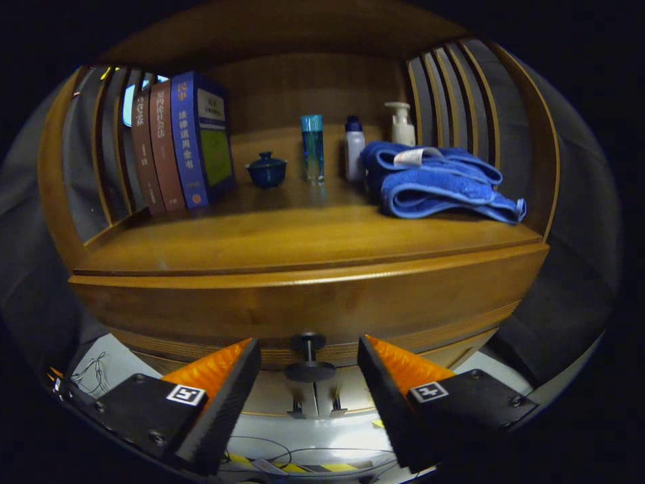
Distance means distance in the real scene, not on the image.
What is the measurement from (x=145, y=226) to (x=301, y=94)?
0.396 metres

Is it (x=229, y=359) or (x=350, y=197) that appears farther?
(x=350, y=197)

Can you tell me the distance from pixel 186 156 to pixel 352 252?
284 mm

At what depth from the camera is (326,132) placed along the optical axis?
398mm

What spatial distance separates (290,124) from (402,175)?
315mm

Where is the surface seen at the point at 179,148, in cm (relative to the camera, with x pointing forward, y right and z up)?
(24.1, -20.4, 16.1)

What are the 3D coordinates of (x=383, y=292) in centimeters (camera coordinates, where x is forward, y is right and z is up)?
(12.8, 3.8, -3.5)

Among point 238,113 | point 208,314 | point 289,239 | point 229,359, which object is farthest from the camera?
point 238,113

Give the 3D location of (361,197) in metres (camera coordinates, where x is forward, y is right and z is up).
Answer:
(0.266, 0.049, 0.064)

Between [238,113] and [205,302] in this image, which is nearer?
[205,302]

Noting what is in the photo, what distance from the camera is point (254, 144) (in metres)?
0.402

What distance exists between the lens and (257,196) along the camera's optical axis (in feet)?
1.005

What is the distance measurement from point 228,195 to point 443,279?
1.092 feet

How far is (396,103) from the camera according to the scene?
0.305m

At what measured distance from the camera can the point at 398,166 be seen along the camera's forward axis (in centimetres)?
19.1

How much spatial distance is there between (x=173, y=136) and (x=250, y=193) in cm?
16.9

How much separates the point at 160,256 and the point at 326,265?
0.447ft

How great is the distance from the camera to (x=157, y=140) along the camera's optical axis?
223 mm

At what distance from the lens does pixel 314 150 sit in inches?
13.10

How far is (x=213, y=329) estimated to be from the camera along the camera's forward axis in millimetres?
134

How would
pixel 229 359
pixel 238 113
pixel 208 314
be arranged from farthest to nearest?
pixel 238 113 > pixel 208 314 > pixel 229 359

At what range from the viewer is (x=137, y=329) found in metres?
0.136

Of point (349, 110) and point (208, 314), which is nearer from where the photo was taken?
point (208, 314)
